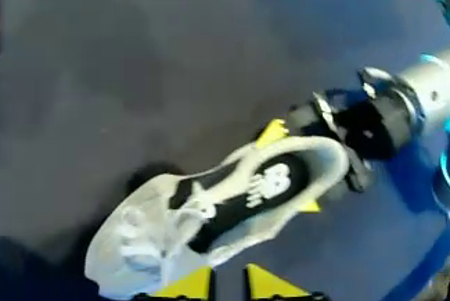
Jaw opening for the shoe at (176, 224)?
3.5 inches
